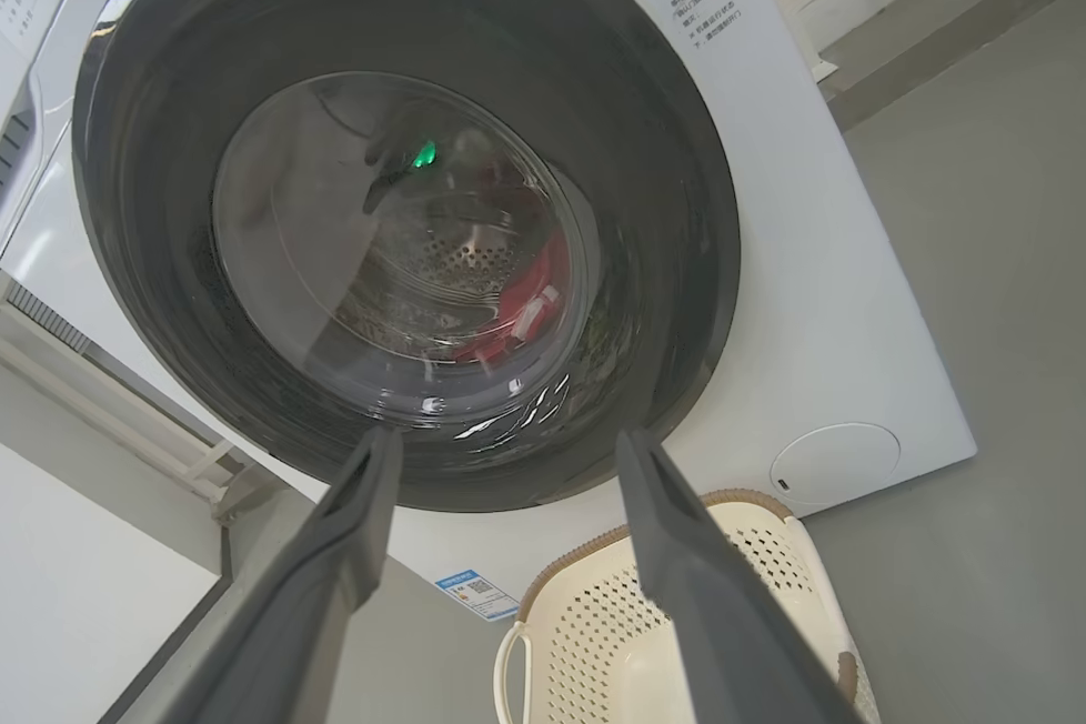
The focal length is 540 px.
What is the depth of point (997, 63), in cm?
76.0
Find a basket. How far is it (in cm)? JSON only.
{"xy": [604, 676], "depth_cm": 53.7}
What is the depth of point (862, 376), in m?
0.414
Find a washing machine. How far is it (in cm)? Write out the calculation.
Pixel: (441, 197)
Edge pixels: (27, 288), (908, 288)
Size in pixels = 908 - 27 = 881 px
True size: about 69.0 cm
Depth = focal length * true size / size in pixels = 540 * 69.0 / 881 = 42.3 cm
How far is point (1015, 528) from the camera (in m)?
0.408
